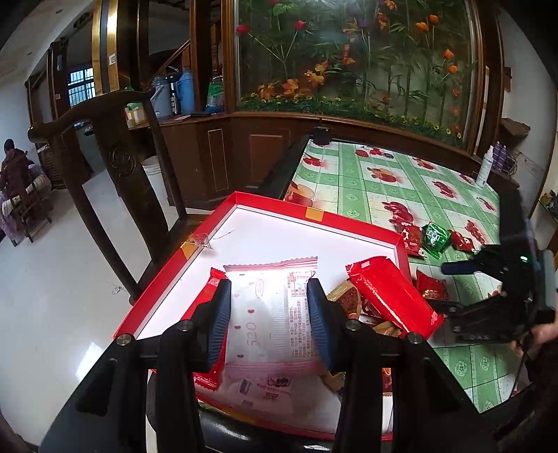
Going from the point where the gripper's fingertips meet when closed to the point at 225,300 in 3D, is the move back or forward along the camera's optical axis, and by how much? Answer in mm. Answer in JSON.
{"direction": "back", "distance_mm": 26}

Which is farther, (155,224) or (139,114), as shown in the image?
(139,114)

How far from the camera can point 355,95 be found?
110.9 cm

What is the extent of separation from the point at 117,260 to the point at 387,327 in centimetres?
51.5

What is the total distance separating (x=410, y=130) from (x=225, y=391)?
158.9cm

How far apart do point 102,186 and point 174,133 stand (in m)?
1.729

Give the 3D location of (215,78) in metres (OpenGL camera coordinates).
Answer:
(-0.359, 1.011, -1.161)

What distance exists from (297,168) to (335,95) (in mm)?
1061

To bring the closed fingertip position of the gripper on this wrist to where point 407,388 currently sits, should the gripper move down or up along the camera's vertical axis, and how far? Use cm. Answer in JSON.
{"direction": "down", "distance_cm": 1.7}

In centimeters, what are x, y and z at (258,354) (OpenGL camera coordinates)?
(-0.5, -6.9, -10.3)

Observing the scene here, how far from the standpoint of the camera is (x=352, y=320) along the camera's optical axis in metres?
0.078

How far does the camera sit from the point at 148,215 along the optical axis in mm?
530

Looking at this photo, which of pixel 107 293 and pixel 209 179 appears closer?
pixel 107 293

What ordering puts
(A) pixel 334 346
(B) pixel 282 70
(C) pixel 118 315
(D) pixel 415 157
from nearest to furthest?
1. (A) pixel 334 346
2. (D) pixel 415 157
3. (C) pixel 118 315
4. (B) pixel 282 70

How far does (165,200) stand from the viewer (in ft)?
5.858

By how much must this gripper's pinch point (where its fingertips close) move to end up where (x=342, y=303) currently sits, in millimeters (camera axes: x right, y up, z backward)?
(64, -30, -40)

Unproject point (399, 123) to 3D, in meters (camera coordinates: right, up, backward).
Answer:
(0.869, 0.697, -1.108)

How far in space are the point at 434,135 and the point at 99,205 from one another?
3.073 meters

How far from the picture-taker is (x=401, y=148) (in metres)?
1.141

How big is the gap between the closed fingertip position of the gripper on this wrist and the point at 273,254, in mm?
132

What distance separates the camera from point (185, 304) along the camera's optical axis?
0.653ft

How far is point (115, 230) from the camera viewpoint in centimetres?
147.4

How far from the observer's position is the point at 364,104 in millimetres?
1122

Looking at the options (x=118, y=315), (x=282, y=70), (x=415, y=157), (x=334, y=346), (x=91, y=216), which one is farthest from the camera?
(x=282, y=70)

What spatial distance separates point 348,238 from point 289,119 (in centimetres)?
117.7

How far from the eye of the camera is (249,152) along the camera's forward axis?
1.445 m

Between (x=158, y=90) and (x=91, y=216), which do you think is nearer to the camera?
(x=91, y=216)
